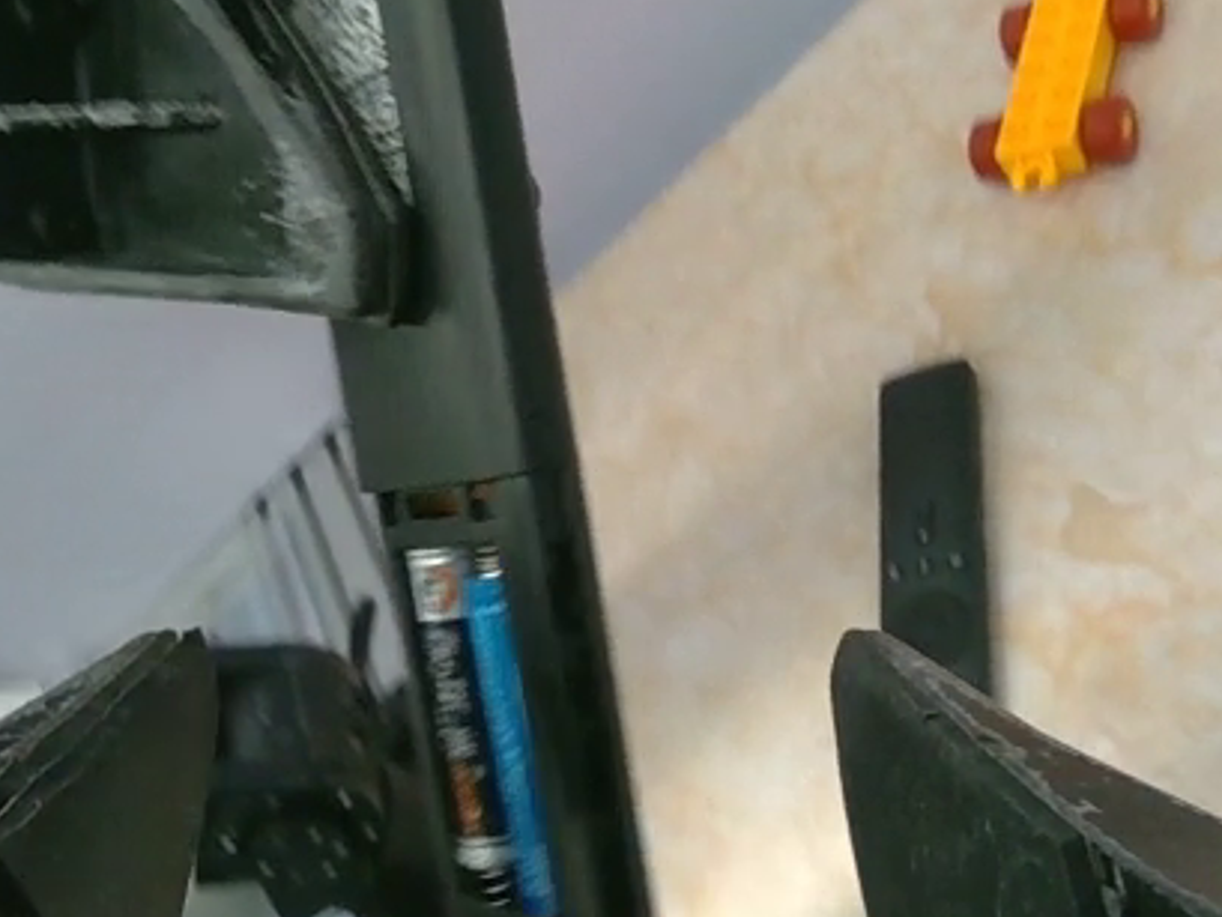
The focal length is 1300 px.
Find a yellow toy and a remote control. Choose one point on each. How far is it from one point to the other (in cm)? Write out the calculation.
Yellow toy: pixel (1062, 129), depth ≈ 50.8 cm
Remote control: pixel (939, 604), depth ≈ 46.1 cm
Offset in the image plane ≈ 19.3 cm
Depth offset = 50.8 − 46.1 = 4.7 cm
Total distance = √(offset in the image plane² + depth offset²) = √(19.3² + 4.7²) = 19.9 cm
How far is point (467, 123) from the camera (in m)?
0.141
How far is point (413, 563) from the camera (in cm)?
16.2
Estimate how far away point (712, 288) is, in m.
0.635
